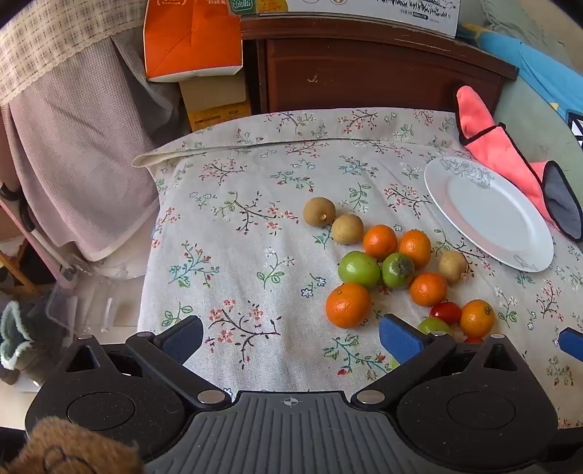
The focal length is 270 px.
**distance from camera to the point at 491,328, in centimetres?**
It's 16.8 cm away.

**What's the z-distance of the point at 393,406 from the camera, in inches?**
Maybe 2.3 in.

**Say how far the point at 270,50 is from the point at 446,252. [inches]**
Straight line: 13.0 in.

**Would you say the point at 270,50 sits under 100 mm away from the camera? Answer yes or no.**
No.

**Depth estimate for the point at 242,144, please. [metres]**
It's roughly 0.348 m from the lens.

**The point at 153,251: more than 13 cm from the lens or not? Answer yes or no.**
Yes.

